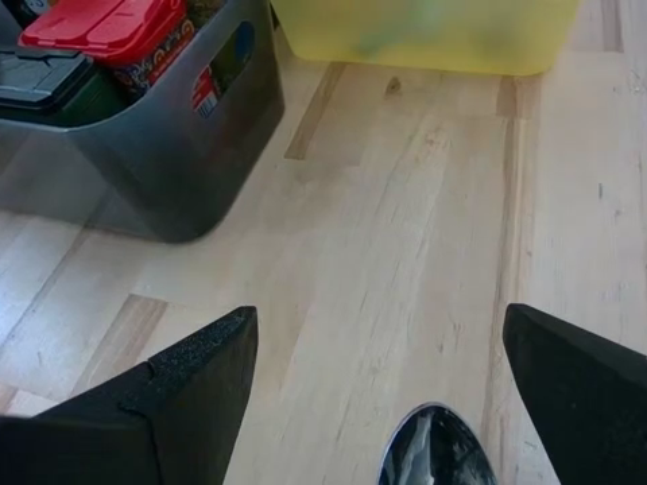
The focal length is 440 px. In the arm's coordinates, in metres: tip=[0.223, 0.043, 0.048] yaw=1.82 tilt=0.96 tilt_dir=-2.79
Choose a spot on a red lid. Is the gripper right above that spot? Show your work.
Red lid: pixel (115, 28)
Where the gripper would land: (395, 395)
Error right in the picture ≈ -0.099 m
Error up in the picture ≈ 0.125 m
Picture right, in the arm's axes = (cos(yaw), sin(yaw)) = (cos(1.82), sin(1.82)) = (-0.247, 0.969)
Picture up, in the arm's axes = (-sin(yaw), cos(yaw)) = (-0.969, -0.247)
Move = error right * picture right + error up * picture up = -0.099 * (-0.247, 0.969) + 0.125 * (-0.969, -0.247) = (-0.097, -0.127) m
Target = tip + move = (0.223, 0.043) + (-0.097, -0.127) = (0.126, -0.084) m
Length of the move = sqrt((-0.097)^2 + (-0.127)^2) = 0.160 m
Lined up (within 0.02 m)? 0.160 >= 0.02, so no
